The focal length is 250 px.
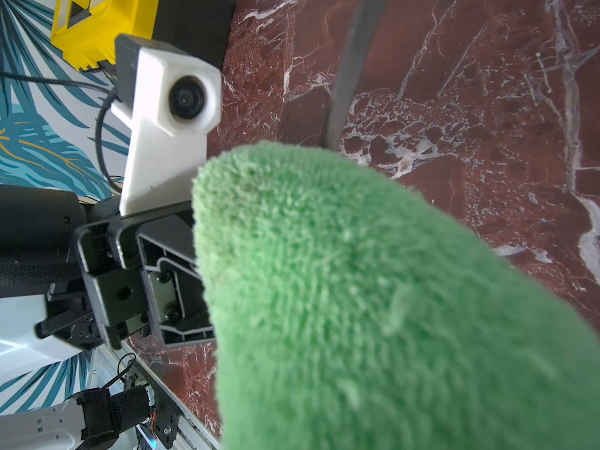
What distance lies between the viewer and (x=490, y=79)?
0.245 metres

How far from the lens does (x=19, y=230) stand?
14.3 centimetres

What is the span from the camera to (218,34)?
0.443 m

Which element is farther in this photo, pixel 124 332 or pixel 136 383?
pixel 136 383

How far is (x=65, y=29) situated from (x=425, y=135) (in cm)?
64.6

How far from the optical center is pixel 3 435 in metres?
0.299

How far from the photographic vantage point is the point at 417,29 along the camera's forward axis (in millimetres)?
283

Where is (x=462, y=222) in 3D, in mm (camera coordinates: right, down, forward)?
(159, -2, 252)

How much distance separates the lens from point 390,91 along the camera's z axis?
0.296 metres

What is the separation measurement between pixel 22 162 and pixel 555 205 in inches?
34.02

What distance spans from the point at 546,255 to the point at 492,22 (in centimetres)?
21.0

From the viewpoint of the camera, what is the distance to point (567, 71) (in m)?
0.217

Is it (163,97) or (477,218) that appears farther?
(477,218)

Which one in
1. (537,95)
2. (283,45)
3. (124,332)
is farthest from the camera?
(283,45)

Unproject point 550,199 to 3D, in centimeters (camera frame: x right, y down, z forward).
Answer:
(21.1, -2.0, 21.8)

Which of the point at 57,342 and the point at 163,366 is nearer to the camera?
the point at 57,342

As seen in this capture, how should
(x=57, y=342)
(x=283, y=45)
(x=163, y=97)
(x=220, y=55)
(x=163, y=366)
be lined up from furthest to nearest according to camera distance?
(x=163, y=366)
(x=220, y=55)
(x=283, y=45)
(x=57, y=342)
(x=163, y=97)

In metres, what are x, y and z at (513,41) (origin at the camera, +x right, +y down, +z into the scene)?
(0.198, -0.158, 0.237)

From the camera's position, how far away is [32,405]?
605mm

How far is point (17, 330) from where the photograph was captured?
18.6 centimetres

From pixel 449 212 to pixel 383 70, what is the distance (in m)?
0.174

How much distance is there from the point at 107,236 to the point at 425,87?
1.027 ft

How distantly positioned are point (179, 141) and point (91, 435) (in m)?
0.497
